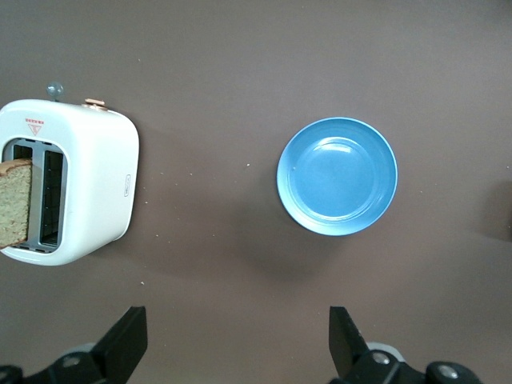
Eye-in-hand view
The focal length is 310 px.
Input: Would you be wrong to say the white toaster is in neither the centre nor the right of the picture? Answer in JSON.
Output: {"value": "no"}
Input: Assuming grippers parked at each side edge of the image and the closer one picks things up, will the left gripper pick up the white toaster? Answer in JSON.
Output: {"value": "yes"}
Input: If an object sitting exactly at the photo's centre swapped places with the blue plate at pixel (x=337, y=168), which way would the blue plate at pixel (x=337, y=168) move, right or left? Answer in JSON.
Output: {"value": "left"}
